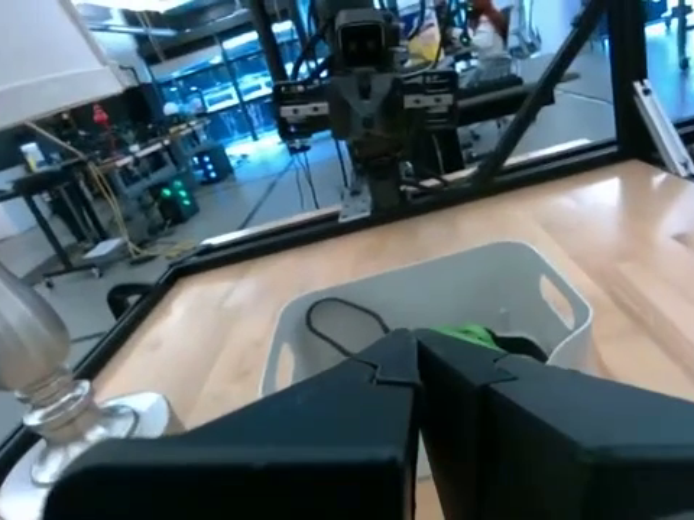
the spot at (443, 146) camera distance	117.9 centimeters
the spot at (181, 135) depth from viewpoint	399.6 centimeters
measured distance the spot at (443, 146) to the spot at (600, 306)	87.4 centimeters
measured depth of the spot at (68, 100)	23.9 centimeters
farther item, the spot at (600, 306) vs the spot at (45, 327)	the spot at (600, 306)
